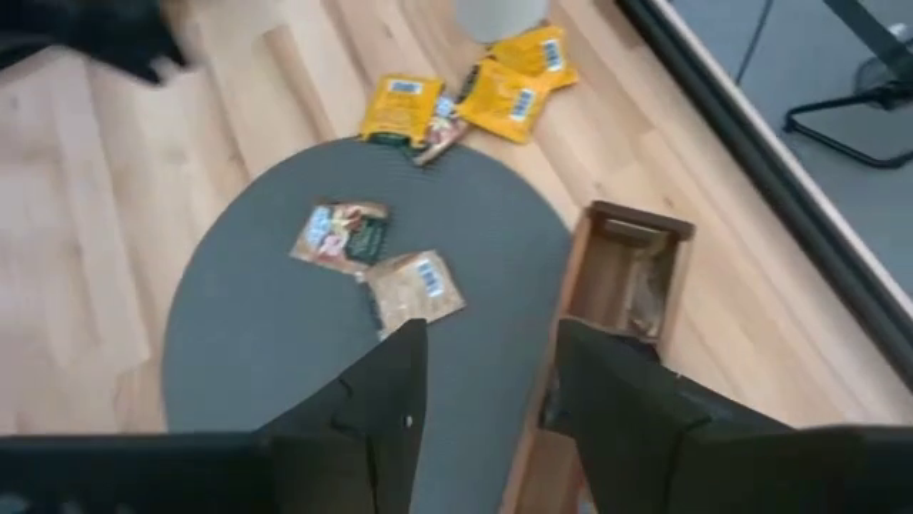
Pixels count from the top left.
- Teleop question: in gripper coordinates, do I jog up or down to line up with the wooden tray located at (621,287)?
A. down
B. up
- A
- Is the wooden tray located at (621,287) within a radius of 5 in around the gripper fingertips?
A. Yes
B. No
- B
